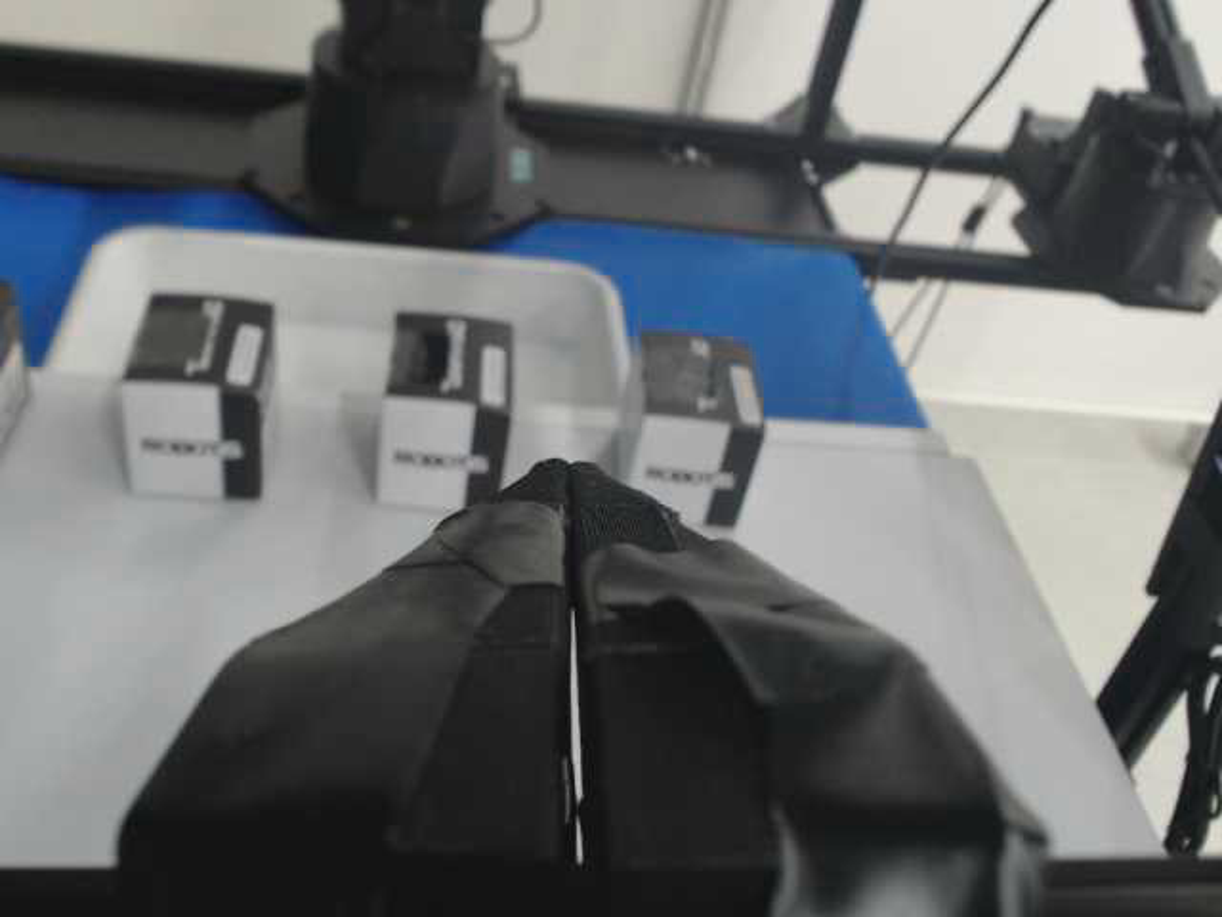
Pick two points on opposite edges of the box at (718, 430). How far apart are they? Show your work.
Physical size ~ 4.6 cm
Endpoints: (643, 428), (763, 432)
Apparent size = sqrt((763 - 643)**2 + (432 - 428)**2) = 120 px
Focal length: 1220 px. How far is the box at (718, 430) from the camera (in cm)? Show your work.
Distance = focal length * physical size / apparent size = 1220 * 4.6 / 120 = 46.8 cm
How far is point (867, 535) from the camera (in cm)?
50.5
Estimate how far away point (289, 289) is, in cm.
67.0
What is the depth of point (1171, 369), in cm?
208.3
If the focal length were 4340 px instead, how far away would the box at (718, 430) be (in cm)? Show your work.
Distance = focal length * physical size / apparent size = 4340 * 4.6 / 120 = 166.4 cm
